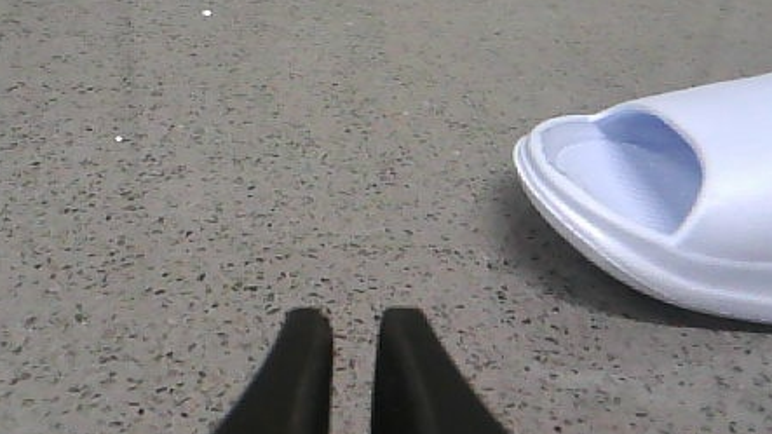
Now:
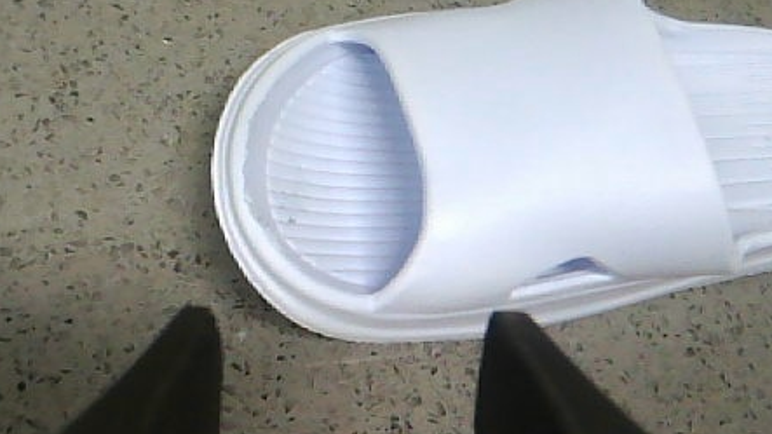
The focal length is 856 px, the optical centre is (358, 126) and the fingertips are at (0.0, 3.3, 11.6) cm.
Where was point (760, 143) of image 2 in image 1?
out of view
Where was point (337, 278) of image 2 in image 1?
[636, 226]
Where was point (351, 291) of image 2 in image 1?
[651, 229]
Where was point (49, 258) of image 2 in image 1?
[388, 252]
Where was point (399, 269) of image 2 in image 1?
[689, 213]
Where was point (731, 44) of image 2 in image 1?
out of view
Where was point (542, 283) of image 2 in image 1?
out of view
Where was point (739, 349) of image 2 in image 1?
out of view
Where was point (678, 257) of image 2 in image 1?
out of view
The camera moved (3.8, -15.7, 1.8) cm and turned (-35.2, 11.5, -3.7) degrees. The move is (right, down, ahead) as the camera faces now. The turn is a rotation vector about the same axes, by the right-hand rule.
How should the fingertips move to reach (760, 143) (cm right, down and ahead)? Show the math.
In image 1: out of view, so can't triangulate
Depth by eye ≈ 27.8 cm
Right of the camera ≈ 12.9 cm
Down from the camera ≈ 0.6 cm
From the fingertips = (right, down, depth) - fingertips = (12.9, 0.6, 27.8) - (0.0, 3.3, 11.6) = (12.9, -2.7, 16.2) cm
Between the fingers? no
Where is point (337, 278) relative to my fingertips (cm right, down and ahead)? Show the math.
In image 1: (636, 226)
Lens distortion: small
Corrected for the turn = (636, 226) rotated by (35.2, -11.5, 3.7) degrees = (483, -318)
Parallax in y = -318 - 278 = -596 px
Pixels from centre = -318 - 126 = -444 px
Depth = (focal length · move down - pixels from centre · move ahead) / parallax = (856 · (-15.7) - (-444) · 1.8) / (-596) = (-13439.2 - (-799.2)) / (-596) = -12640 / (-596) = 21.2 cm
Right of the camera = (x - centre x) · depth / focal length = (337 - 358) · 21.2 / 856 = -0.5 cm
Down from the camera = (y - centre y) · depth / focal length = (278 - 126) · 21.2 / 856 = 3.8 cm
From the fingertips = (right, down, depth) - fingertips = (-0.5, 3.8, 21.2) - (0.0, 3.3, 11.6) = (-0.5, 0.5, 9.6) cm
Between the fingers? no
